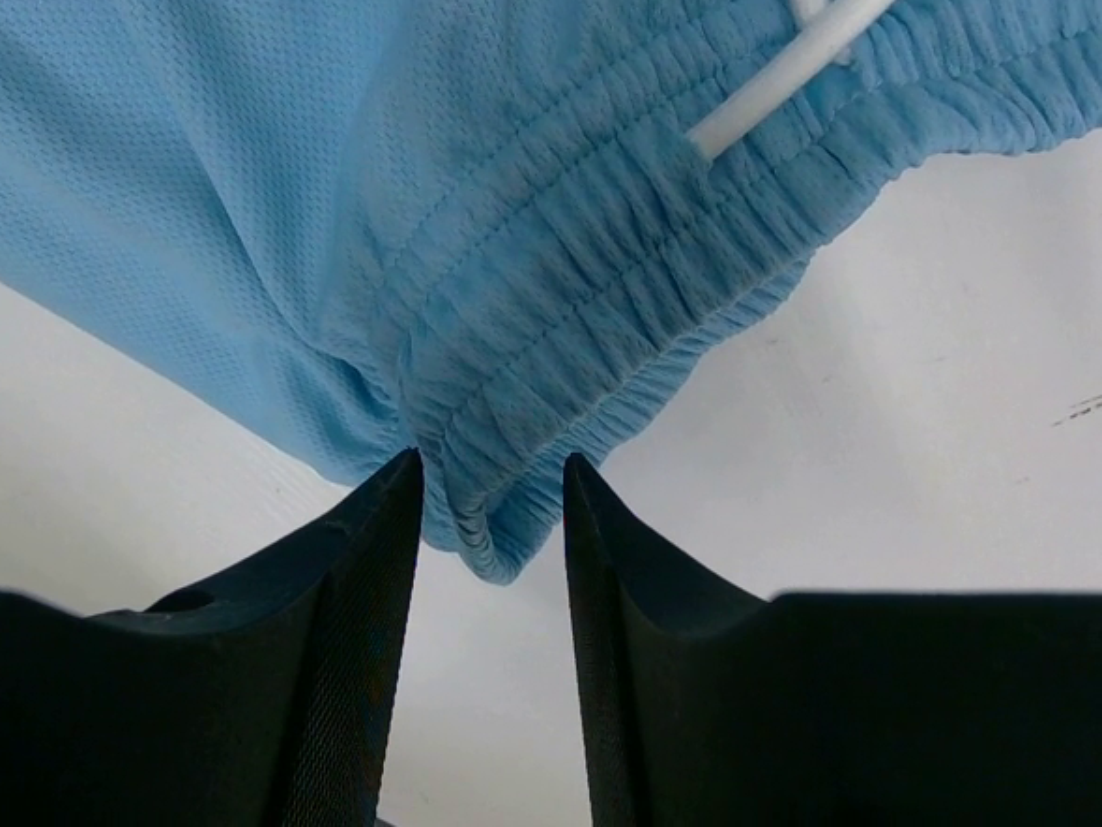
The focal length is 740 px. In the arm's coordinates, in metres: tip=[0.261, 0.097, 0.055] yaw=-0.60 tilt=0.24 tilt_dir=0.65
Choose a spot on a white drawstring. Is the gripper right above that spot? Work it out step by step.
White drawstring: pixel (829, 27)
Spot straight below the gripper: (491, 464)
Offset right in the image: about 0.059 m
Offset up in the image: about 0.078 m
Image right, in the arm's axes = (cos(yaw), sin(yaw)) = (cos(-0.60), sin(-0.60)) = (0.825, -0.565)
Image up, in the arm's axes = (-sin(yaw), cos(yaw)) = (0.565, 0.825)
Move = offset right * image right + offset up * image up = 0.059 * (0.825, -0.565) + 0.078 * (0.565, 0.825) = (0.093, 0.031) m
Goal = tip + move = (0.261, 0.097) + (0.093, 0.031) = (0.354, 0.128) m
Distance to move = sqrt(0.093^2 + 0.031^2) = 0.098 m
Lined up (within 0.02 m)? 0.098 >= 0.02, so no
